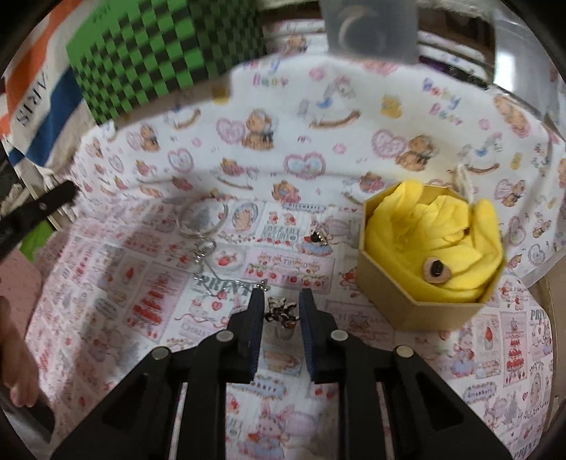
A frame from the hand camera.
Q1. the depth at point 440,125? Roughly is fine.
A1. 4 inches.

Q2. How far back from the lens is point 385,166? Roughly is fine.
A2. 6 inches.

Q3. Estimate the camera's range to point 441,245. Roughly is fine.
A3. 6 inches.

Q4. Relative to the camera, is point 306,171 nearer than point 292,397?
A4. No.

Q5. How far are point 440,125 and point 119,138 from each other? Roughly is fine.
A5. 13 inches.

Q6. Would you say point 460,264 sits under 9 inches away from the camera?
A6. Yes.

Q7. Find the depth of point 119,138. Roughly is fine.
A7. 8 inches.

